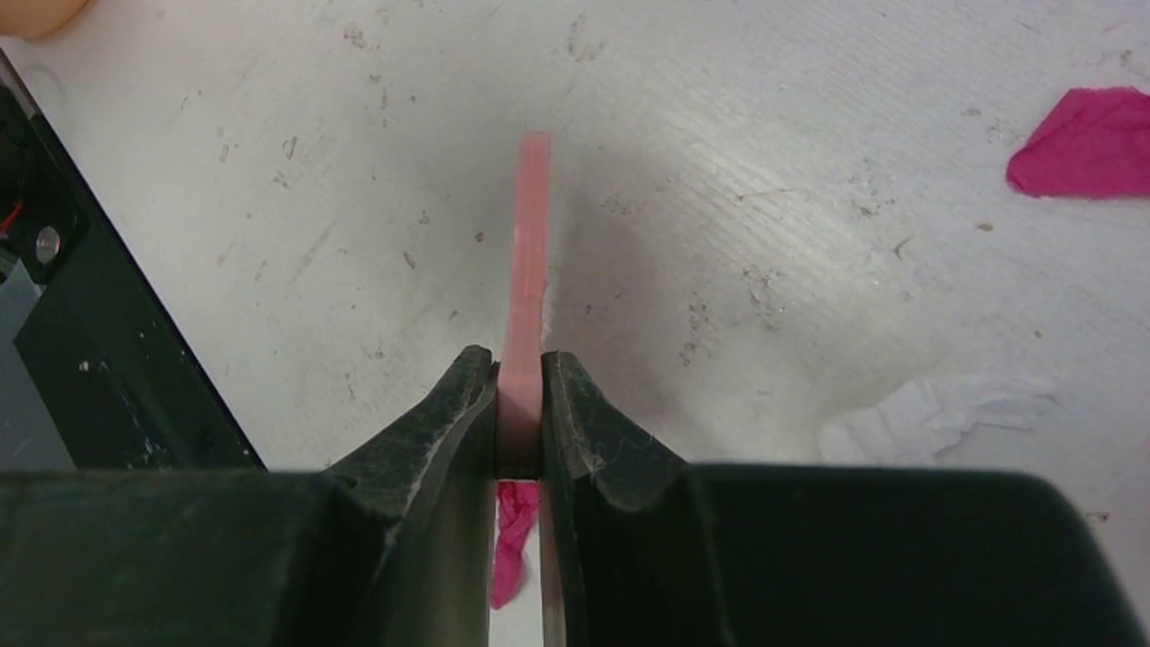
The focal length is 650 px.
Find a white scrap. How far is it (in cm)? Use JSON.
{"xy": [948, 411], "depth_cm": 23.2}
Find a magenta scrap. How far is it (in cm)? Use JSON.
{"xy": [1093, 143], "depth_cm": 22.9}
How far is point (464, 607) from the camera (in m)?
0.08
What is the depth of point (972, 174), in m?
0.25
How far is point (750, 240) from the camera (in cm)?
28.1
